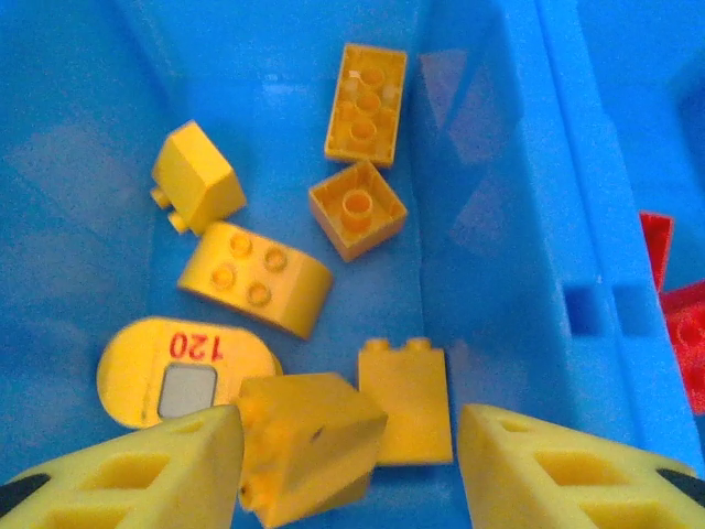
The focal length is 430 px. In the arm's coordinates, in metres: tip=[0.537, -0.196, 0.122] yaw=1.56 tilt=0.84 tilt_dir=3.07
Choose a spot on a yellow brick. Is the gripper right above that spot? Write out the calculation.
Yellow brick: at (404, 379)
Where the gripper would land: (342, 432)
Gap right in the picture: about 0.024 m
Gap up in the picture: about 0.018 m
Picture right, in the arm's axes = (cos(yaw), sin(yaw)) = (cos(1.56), sin(1.56)) = (0.011, 1.000)
Picture up, in the arm's axes = (-sin(yaw), cos(yaw)) = (-1.000, 0.011)
Move = gap right * picture right + gap up * picture up = 0.024 * (0.011, 1.000) + 0.018 * (-1.000, 0.011) = (-0.018, 0.024) m
New position = tip + move = (0.537, -0.196) + (-0.018, 0.024) = (0.519, -0.172) m
Distance to move = sqrt((-0.018)^2 + 0.024^2) = 0.030 m
Lined up (within 0.02 m)? 0.030 >= 0.02, so no
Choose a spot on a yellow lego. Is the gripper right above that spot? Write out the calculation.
Yellow lego: at (196, 181)
Where the gripper would land: (342, 432)
Gap right in the picture: about -0.060 m
Gap up in the picture: about 0.100 m
Picture right, in the arm's axes = (cos(yaw), sin(yaw)) = (cos(1.56), sin(1.56)) = (0.011, 1.000)
Picture up, in the arm's axes = (-sin(yaw), cos(yaw)) = (-1.000, 0.011)
Move = gap right * picture right + gap up * picture up = -0.060 * (0.011, 1.000) + 0.100 * (-1.000, 0.011) = (-0.101, -0.059) m
New position = tip + move = (0.537, -0.196) + (-0.101, -0.059) = (0.436, -0.255) m
Distance to move = sqrt((-0.101)^2 + (-0.059)^2) = 0.117 m
Lined up (within 0.02 m)? 0.117 >= 0.02, so no
